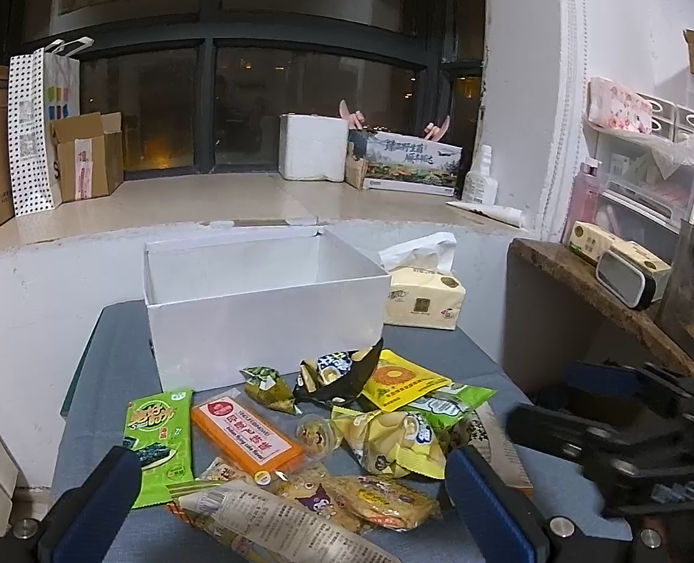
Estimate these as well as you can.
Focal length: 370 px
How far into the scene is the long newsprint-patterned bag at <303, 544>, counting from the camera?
19 cm.
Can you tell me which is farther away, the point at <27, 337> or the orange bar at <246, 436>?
The point at <27, 337>.
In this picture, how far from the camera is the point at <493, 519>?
7 cm.
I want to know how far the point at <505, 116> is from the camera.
86 cm.
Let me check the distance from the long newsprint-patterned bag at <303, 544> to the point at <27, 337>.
64 cm.
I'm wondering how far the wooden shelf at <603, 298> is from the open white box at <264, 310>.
60 cm.
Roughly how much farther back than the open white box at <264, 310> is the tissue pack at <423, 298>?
18 cm.
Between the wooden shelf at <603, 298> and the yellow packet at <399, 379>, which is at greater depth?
The wooden shelf.
